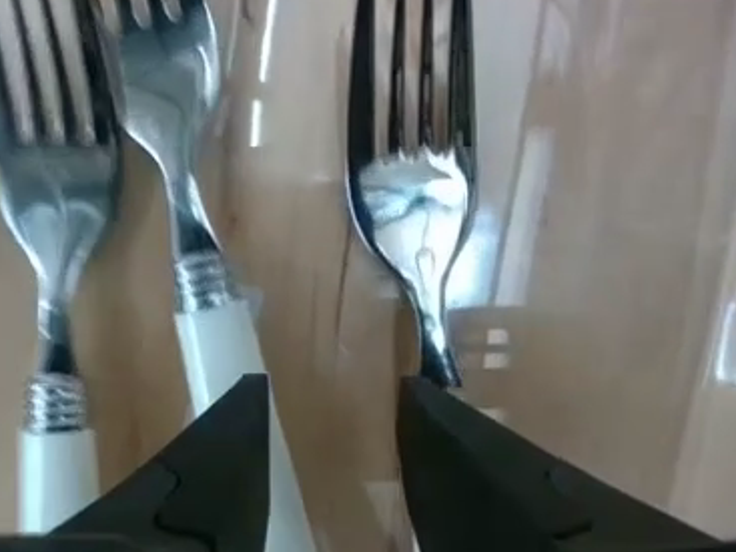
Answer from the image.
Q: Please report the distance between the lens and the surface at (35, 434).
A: roughly 0.108 m
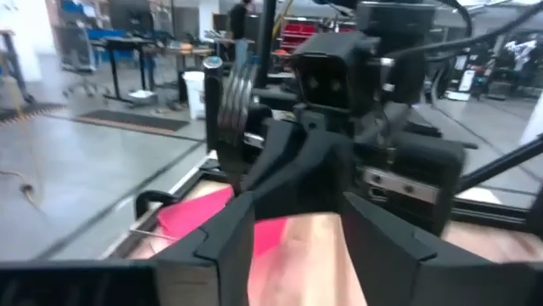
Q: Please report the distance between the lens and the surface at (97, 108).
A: roughly 3.954 m
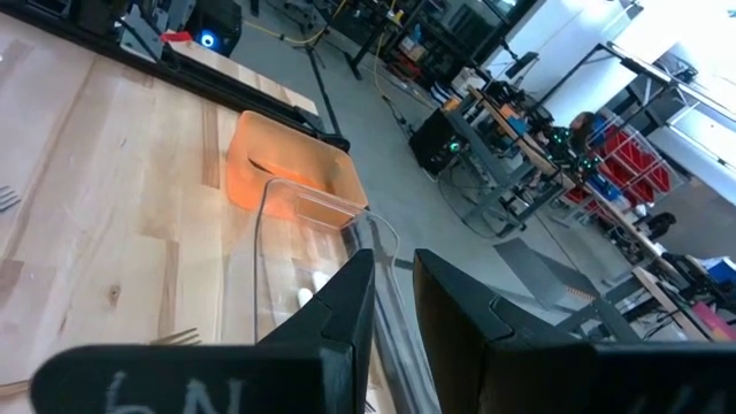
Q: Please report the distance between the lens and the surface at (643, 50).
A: roughly 4.412 m
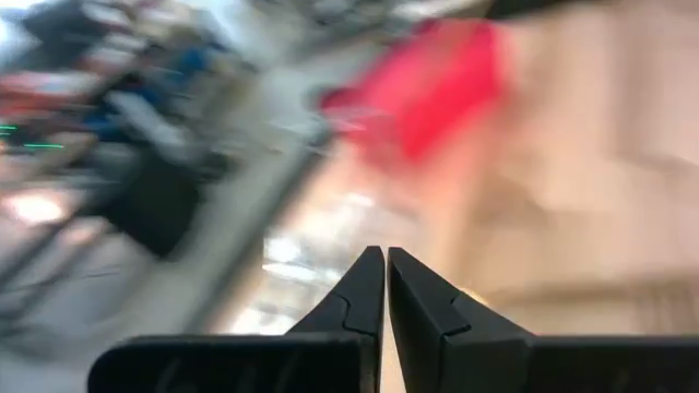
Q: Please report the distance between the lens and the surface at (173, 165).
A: roughly 2.511 m
